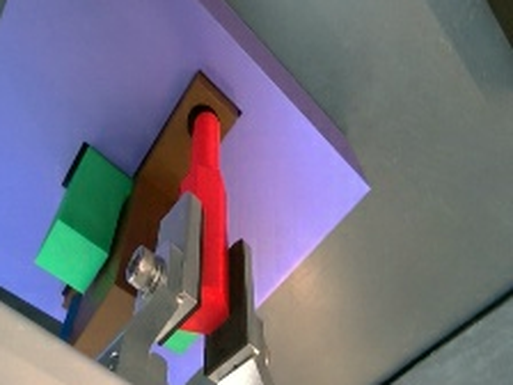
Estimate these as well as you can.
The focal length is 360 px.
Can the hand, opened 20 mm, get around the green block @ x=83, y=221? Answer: No.
